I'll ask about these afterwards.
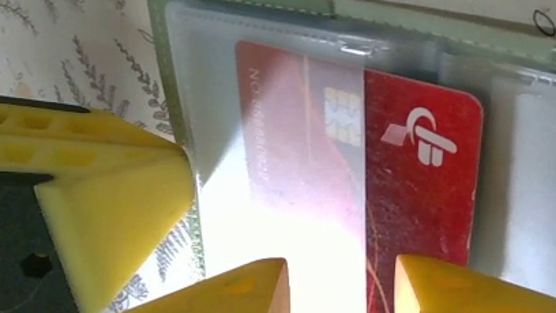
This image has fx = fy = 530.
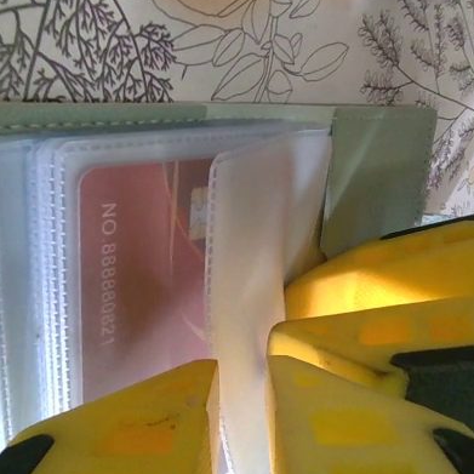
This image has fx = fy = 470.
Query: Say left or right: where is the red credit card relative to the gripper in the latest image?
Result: left
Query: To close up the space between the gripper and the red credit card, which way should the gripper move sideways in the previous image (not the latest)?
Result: right
